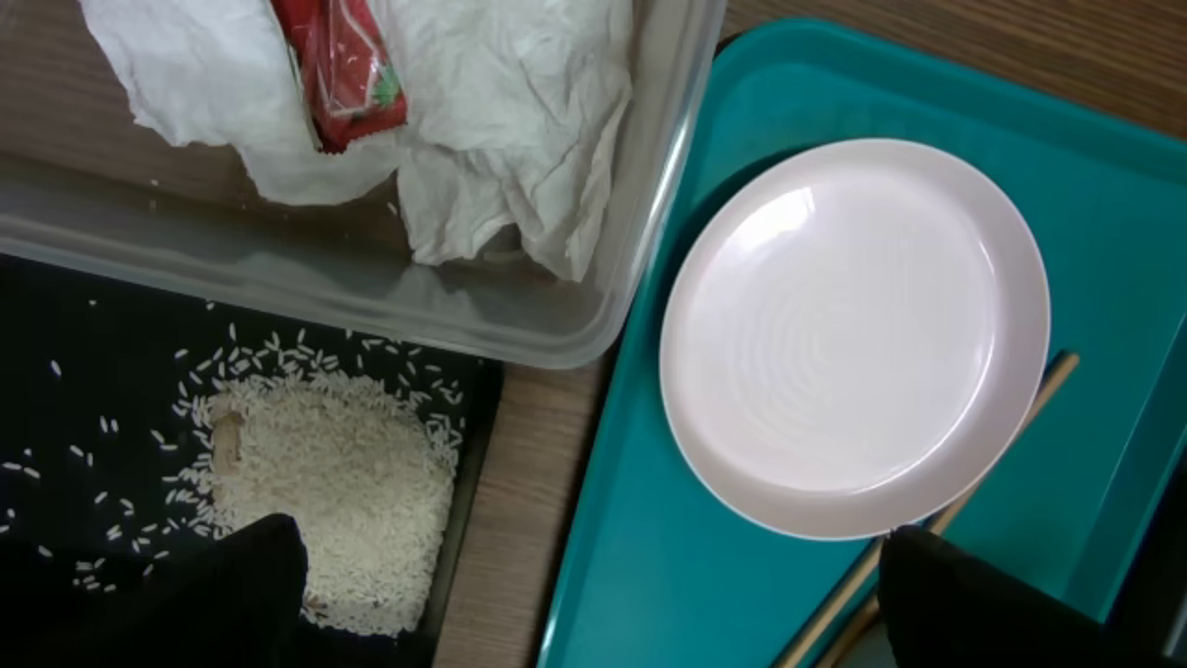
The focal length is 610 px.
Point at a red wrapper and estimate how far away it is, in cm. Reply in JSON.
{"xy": [344, 67], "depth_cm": 21.5}
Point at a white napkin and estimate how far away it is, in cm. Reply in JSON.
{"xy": [509, 64], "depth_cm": 22.6}
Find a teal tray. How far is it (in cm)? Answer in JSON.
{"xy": [690, 590], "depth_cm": 31.3}
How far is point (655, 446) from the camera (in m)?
0.294
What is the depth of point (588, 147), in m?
0.226
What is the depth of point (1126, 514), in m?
0.324
